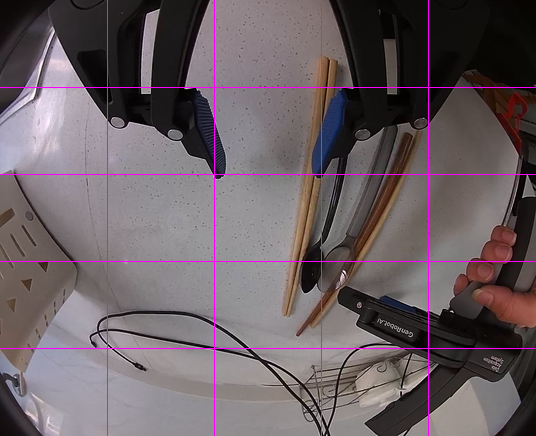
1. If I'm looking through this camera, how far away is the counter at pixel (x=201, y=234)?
16.5 centimetres
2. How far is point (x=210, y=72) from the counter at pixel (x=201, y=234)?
12.7 centimetres
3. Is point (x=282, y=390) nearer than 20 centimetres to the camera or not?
No
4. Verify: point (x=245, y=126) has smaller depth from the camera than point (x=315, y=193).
Yes
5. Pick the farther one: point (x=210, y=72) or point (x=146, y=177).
Point (x=146, y=177)
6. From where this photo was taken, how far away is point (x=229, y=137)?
13.4 centimetres
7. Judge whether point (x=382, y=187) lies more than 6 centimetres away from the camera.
Yes
